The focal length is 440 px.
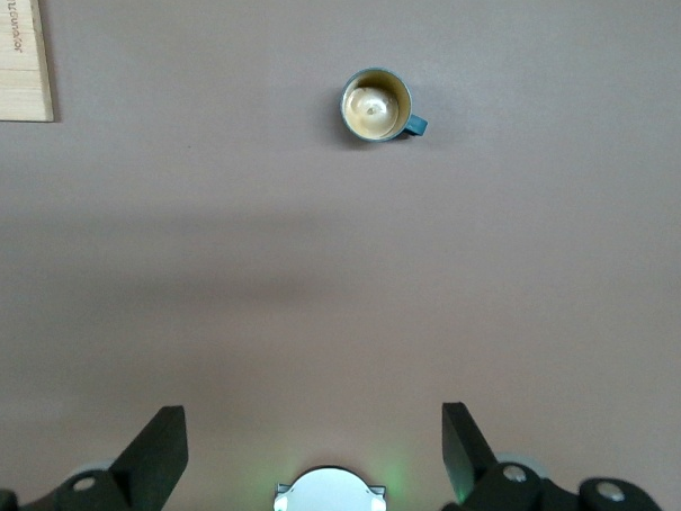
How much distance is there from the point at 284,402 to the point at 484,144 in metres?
0.487

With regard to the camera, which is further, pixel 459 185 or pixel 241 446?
pixel 241 446

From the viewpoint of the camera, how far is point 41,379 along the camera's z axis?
68.9 cm

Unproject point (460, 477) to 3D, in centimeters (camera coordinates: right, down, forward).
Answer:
(3.6, 6.6, 12.8)

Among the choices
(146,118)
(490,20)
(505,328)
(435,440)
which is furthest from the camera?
(435,440)

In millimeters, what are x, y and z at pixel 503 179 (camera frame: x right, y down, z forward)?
(226, -105, 598)

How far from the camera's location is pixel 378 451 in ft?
2.316

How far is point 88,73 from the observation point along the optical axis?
1.897 ft

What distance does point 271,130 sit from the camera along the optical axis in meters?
0.590

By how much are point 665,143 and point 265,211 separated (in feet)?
1.827

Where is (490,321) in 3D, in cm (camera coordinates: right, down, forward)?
(22.4, 9.9, 64.9)

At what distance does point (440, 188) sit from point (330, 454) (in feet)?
1.500

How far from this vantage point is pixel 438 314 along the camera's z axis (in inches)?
25.52

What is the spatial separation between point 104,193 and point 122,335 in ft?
0.715

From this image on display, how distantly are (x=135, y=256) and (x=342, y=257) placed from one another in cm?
30.3

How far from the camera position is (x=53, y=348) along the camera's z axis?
0.675 m

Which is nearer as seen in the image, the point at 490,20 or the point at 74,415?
the point at 490,20

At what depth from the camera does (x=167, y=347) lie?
0.671m

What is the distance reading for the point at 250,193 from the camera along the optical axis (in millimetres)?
612

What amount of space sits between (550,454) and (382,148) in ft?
1.837

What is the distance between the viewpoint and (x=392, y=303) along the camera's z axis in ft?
2.118

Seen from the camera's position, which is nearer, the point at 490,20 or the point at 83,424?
the point at 490,20

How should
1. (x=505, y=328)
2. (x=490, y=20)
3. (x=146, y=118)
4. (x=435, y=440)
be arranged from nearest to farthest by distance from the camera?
(x=490, y=20) → (x=146, y=118) → (x=505, y=328) → (x=435, y=440)
